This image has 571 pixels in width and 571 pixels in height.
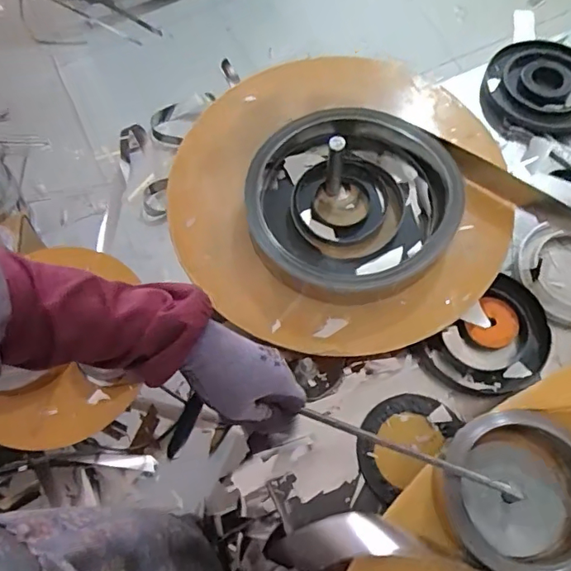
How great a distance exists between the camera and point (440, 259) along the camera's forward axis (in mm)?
577

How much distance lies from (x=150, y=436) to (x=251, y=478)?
0.912 feet

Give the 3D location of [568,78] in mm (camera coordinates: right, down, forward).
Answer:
(376, -275, 707)

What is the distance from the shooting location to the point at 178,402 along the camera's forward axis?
131.1 centimetres

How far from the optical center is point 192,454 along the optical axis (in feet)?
4.184

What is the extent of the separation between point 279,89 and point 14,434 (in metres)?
0.724

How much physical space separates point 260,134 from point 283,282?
0.190m

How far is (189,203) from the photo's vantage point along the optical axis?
61.3 centimetres

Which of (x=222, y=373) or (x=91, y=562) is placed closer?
(x=222, y=373)

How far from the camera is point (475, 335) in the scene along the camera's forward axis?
586mm

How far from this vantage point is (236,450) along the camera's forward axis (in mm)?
1270

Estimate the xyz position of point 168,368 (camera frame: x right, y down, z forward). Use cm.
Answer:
(-9.0, 6.5, 39.4)

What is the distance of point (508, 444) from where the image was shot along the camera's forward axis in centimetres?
49.0

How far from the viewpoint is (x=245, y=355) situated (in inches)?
16.54

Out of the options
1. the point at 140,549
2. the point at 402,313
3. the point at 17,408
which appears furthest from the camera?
the point at 17,408

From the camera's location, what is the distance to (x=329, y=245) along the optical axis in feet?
1.904

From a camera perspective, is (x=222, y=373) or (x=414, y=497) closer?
(x=222, y=373)

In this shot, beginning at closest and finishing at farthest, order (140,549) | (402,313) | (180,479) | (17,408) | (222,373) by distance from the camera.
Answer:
(222,373), (402,313), (140,549), (17,408), (180,479)

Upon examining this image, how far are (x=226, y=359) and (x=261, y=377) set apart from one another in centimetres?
3.7

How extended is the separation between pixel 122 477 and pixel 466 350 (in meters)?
1.010

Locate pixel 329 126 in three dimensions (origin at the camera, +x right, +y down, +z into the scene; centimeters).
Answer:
(5.0, -18.2, 60.1)

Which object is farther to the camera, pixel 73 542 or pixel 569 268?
pixel 569 268

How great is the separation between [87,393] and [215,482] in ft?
1.535
